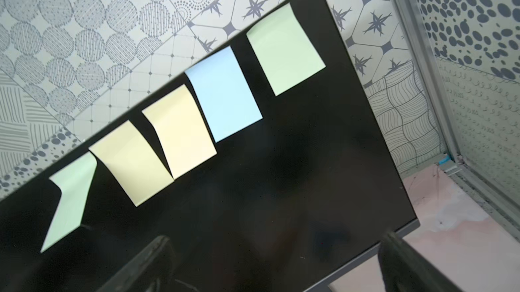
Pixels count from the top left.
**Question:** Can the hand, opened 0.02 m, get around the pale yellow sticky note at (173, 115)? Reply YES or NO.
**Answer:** NO

